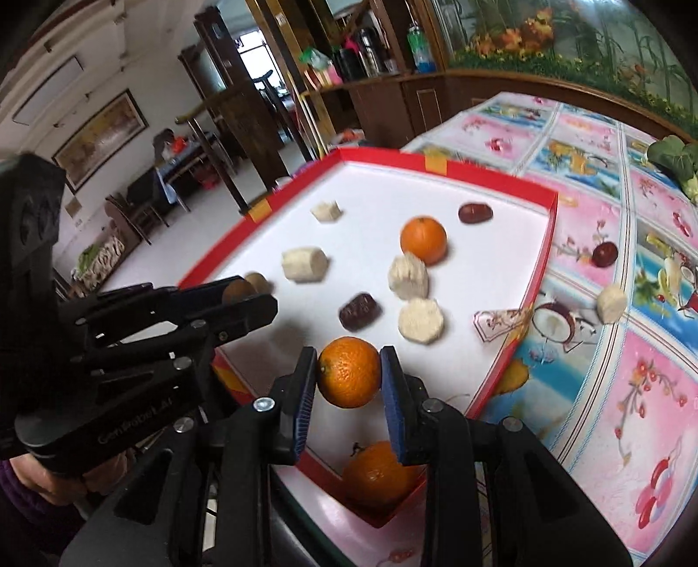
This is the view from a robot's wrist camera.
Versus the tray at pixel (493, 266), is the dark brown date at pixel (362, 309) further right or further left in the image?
left
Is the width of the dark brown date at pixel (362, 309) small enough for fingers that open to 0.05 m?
yep
